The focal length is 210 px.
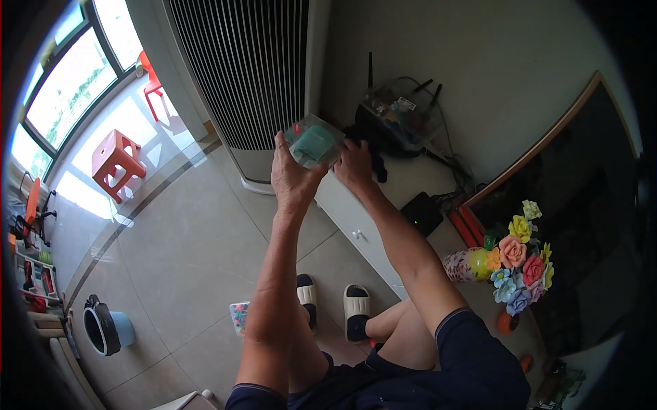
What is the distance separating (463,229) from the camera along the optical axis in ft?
1.640

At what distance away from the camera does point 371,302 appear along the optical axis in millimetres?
794

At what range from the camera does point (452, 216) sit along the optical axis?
519 mm

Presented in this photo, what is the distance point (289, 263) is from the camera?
1.080 feet

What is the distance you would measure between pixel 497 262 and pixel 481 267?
102 mm

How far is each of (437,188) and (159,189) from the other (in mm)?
1292

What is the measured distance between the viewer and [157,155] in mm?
1815

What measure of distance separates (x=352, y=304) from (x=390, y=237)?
1.603 feet

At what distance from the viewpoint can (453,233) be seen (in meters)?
0.515

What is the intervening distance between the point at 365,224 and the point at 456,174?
1.135ft

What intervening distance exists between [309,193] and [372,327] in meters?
0.519

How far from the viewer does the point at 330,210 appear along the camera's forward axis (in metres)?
0.796

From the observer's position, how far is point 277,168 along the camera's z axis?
351 mm

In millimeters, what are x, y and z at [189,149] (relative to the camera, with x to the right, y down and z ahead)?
(-790, -312, 964)

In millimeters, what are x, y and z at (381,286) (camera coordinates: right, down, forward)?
(221, 345, 821)

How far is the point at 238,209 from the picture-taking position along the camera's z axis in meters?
0.891

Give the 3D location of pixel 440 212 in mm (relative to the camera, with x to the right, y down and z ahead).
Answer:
(310, 22, 531)

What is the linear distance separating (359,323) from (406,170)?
591mm
